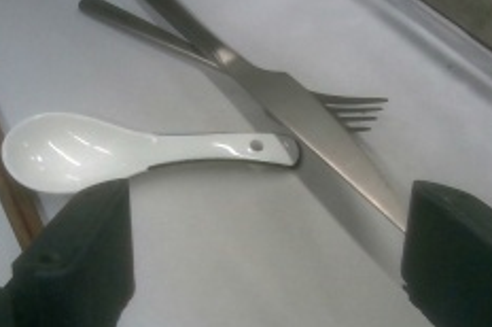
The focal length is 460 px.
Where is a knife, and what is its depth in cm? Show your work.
Position in the image: (285, 98)
Opposite edges: (260, 102), (285, 73)
Size in pixels = sqrt((285 - 260)^2 + (102 - 73)^2) = 38 px
Actual size: about 1.9 cm
Depth = focal length * actual size / size in pixels = 460 * 1.9 / 38 = 23.0 cm
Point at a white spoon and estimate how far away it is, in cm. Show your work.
Position in the image: (68, 151)
Opposite edges: (3, 152), (297, 152)
Size in pixels = 297 - 3 = 294 px
Actual size: about 13.4 cm
Depth = focal length * actual size / size in pixels = 460 * 13.4 / 294 = 21.0 cm
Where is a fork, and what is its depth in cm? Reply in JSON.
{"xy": [353, 109], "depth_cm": 22.3}
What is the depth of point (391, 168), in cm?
20.7
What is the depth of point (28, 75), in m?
0.258
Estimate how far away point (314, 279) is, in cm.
19.0
